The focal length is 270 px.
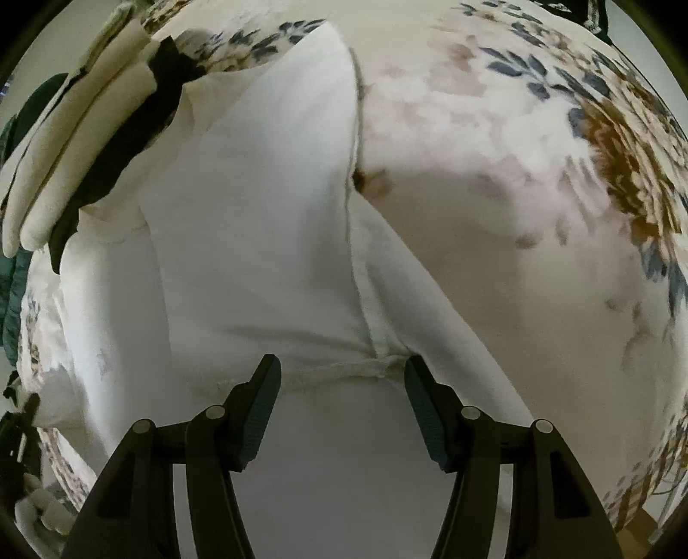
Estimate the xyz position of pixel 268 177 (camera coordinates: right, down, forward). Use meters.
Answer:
(-0.050, -0.079, 0.163)

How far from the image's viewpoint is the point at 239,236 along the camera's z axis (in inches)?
6.48

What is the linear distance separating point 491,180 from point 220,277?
7.20 inches

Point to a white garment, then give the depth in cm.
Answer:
(266, 224), 15.9 cm

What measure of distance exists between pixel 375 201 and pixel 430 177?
3.7cm

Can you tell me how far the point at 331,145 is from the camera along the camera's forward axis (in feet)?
0.49

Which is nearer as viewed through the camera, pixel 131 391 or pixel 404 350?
pixel 404 350

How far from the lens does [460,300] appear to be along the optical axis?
12.5cm

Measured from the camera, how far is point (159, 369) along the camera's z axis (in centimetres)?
17.7

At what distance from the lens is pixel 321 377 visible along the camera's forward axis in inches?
5.41

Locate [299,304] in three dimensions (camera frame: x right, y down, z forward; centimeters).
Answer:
(-2.3, 0.6, 14.5)

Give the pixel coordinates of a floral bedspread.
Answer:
(537, 150)

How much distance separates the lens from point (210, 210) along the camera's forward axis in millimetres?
180

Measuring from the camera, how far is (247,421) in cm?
7.3

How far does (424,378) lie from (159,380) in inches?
8.17

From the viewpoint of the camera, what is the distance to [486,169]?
12.7 cm

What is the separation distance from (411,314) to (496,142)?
0.404 ft

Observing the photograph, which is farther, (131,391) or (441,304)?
(131,391)
